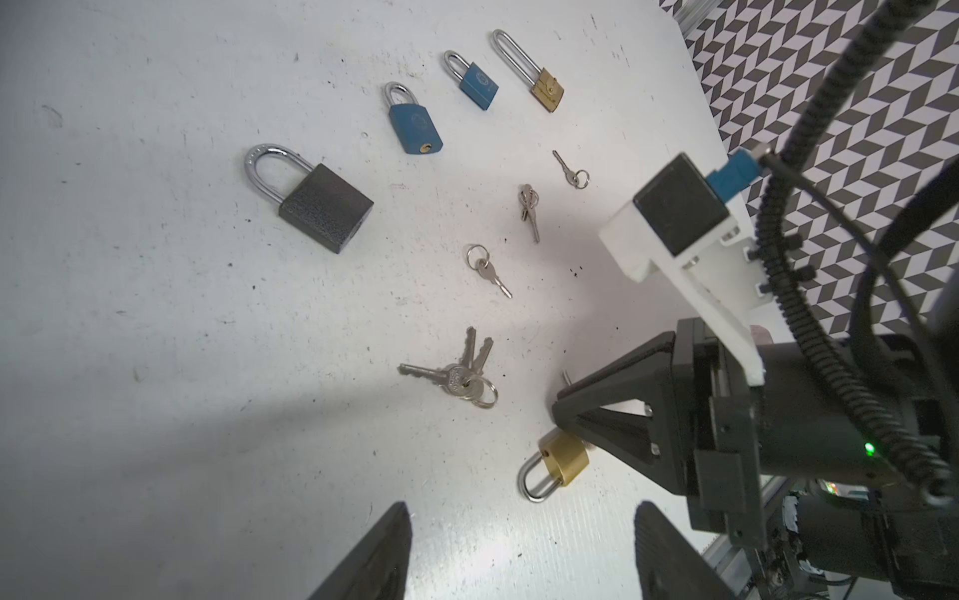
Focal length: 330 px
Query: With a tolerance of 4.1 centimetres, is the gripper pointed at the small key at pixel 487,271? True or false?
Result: true
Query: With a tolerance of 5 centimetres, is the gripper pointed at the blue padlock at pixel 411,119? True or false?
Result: false
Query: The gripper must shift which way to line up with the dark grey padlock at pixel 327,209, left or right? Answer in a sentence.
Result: In this image, the dark grey padlock at pixel 327,209 sits on the gripper's left.
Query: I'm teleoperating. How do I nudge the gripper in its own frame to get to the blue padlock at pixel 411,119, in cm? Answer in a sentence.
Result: Shift 6.1 centimetres to the left, 10.3 centimetres up and 17.4 centimetres forward.
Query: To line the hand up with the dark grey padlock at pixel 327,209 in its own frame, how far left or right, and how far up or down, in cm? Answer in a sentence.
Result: It's 8.8 centimetres to the left and 6.4 centimetres up in the gripper's frame.
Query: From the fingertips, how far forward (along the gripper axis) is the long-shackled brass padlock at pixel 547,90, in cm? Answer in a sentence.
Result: Along the gripper's pointing direction, the long-shackled brass padlock at pixel 547,90 lies ahead of the fingertips by 28.9 centimetres.
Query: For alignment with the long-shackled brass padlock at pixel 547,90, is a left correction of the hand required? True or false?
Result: false
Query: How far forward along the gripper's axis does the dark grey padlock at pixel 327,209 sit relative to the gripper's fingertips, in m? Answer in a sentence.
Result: In the pointing direction, the distance still to close between the jaws and the dark grey padlock at pixel 327,209 is 0.106 metres.
